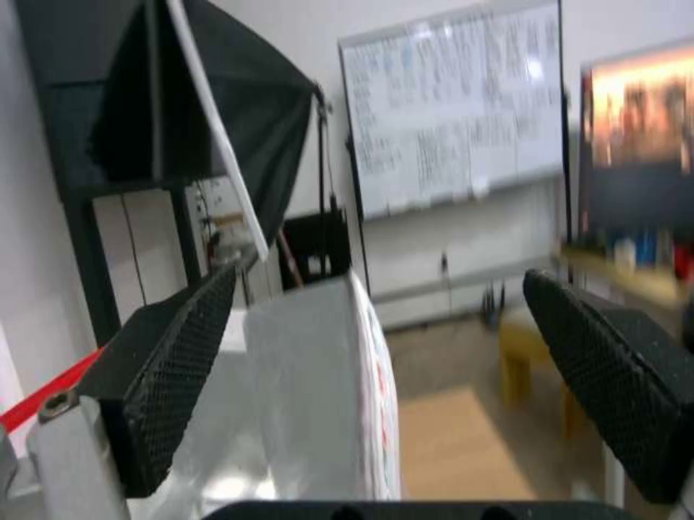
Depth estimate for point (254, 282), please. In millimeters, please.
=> Approximately 1967 mm.
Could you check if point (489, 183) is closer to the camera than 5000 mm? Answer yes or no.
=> Yes.
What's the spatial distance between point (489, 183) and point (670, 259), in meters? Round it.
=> Approximately 1.54 m.
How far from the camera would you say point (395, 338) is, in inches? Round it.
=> Approximately 109 in.
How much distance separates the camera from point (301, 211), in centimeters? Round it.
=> Approximately 249 cm.
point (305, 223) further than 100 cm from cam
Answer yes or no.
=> Yes.
